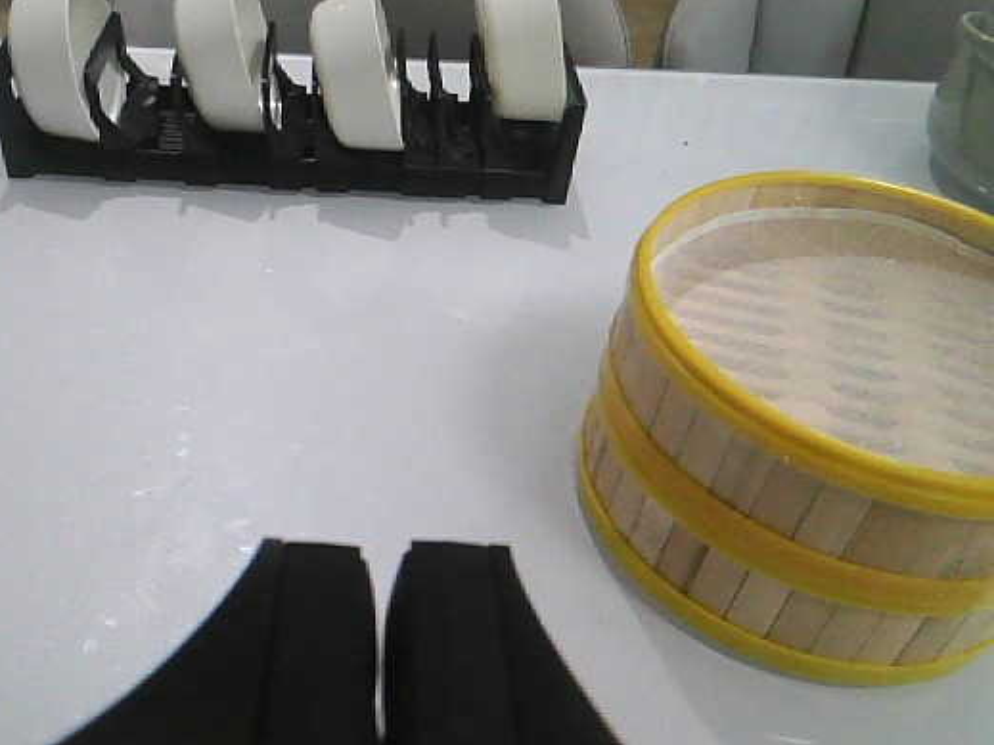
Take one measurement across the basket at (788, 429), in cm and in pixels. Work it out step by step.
Real span ≈ 23.1 cm
Edges: (786, 173), (786, 669)
Apparent span = 669 - 173 = 496 px
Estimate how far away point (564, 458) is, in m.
0.51
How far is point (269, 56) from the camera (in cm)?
69.4
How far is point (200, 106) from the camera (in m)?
0.65
